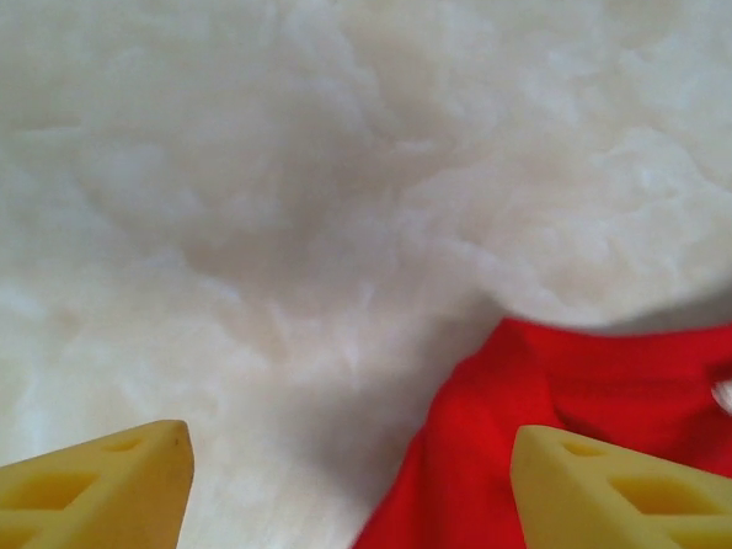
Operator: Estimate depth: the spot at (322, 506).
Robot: Somewhere near 16.4 cm.
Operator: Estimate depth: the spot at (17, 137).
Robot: Somewhere near 16.3 cm.
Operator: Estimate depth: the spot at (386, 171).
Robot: Somewhere near 17.4 cm.
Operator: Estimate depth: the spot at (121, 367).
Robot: Somewhere near 16.1 cm.
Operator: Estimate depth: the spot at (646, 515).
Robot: Somewhere near 6.3 cm.
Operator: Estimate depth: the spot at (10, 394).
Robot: Somewhere near 15.7 cm.
